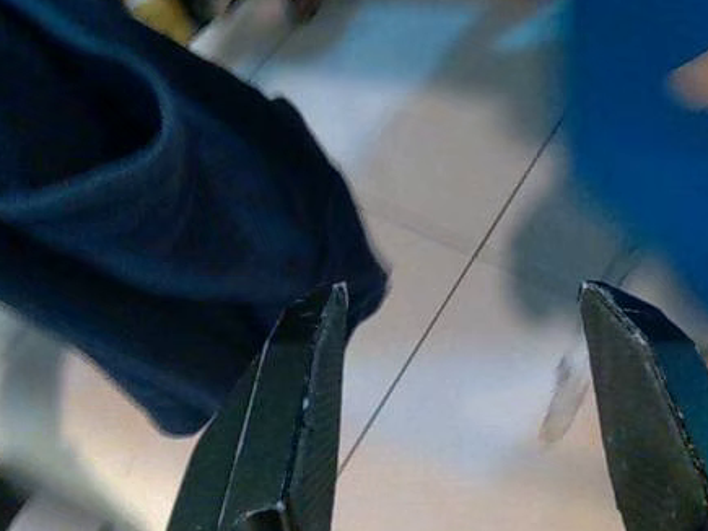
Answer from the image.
Check if the spot at pixel (x=290, y=438) is closer to camera than the spot at pixel (x=476, y=298).

Yes

From this vantage point, how far off is the spot at pixel (x=441, y=259), in inches?

35.5 in

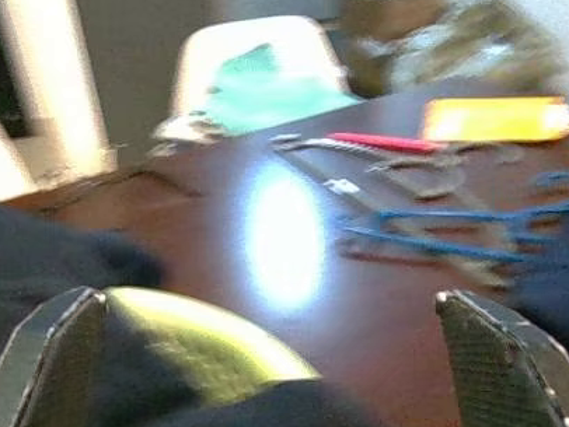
Check if the yellow-green basket @ (x=195, y=346) is closer to camera than the spot at pixel (x=412, y=144).

Yes

From this vantage point, how far off is the spot at pixel (x=304, y=254), in inches?

19.8 in

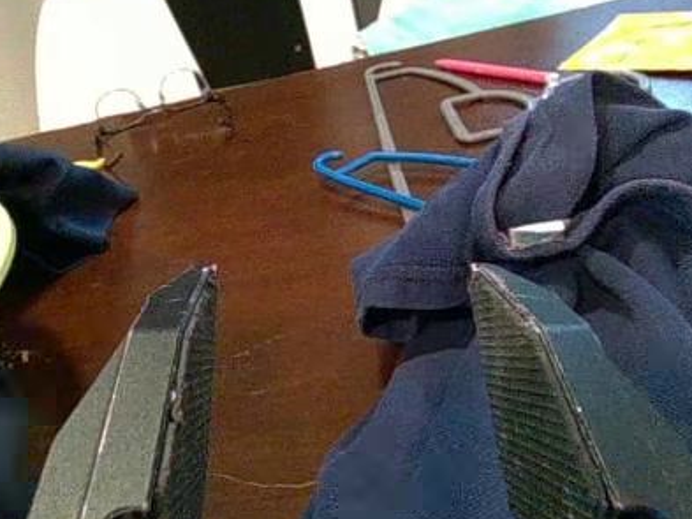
Check if the navy shirt @ (x=669, y=289) is closer to camera than the spot at pixel (x=499, y=7).

Yes

From this vantage point, how far off is the small white label @ (x=541, y=231), in inches?

10.8 in

